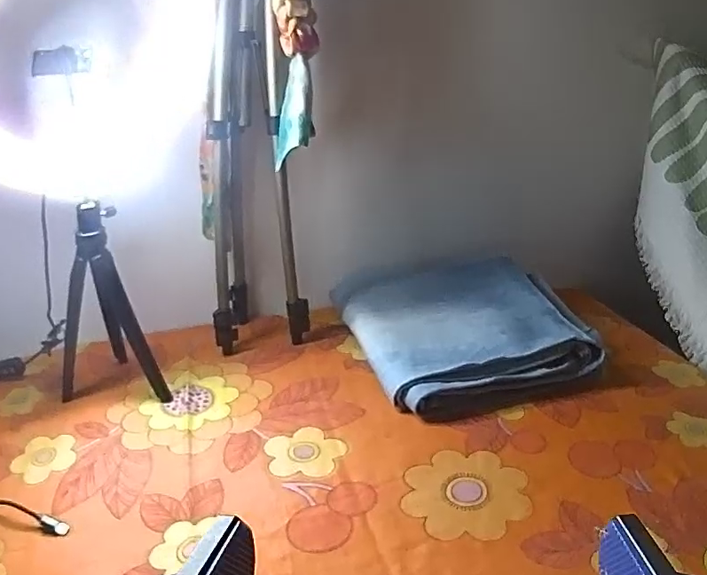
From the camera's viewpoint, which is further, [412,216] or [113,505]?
[412,216]

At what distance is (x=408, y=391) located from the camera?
1.524ft

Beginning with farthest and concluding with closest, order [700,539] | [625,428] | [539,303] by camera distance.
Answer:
[539,303] > [625,428] > [700,539]

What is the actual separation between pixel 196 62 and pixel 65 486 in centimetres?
41.3

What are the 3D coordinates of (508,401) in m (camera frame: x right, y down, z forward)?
(0.141, 0.103, 0.475)

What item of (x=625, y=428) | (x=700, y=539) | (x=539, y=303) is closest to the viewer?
(x=700, y=539)

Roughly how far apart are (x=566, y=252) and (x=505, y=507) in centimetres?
49.1

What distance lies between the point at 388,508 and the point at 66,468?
0.907 ft

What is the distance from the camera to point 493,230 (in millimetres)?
704

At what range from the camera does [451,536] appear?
1.075 feet

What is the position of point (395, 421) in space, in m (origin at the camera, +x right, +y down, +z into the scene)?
(0.035, 0.115, 0.456)

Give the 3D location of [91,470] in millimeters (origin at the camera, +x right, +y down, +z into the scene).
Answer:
(-224, 142, 400)

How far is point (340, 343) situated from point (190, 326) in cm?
18.7

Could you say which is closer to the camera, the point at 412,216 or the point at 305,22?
the point at 305,22

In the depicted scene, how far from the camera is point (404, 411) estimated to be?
47.1cm

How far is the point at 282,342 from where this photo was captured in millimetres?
595

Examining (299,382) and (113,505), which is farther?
(299,382)

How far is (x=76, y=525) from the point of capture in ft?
1.111

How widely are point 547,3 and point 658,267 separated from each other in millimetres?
373

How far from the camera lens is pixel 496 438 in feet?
1.408

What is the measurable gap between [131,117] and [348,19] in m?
0.251

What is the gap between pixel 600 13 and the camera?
612 mm

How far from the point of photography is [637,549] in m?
0.085
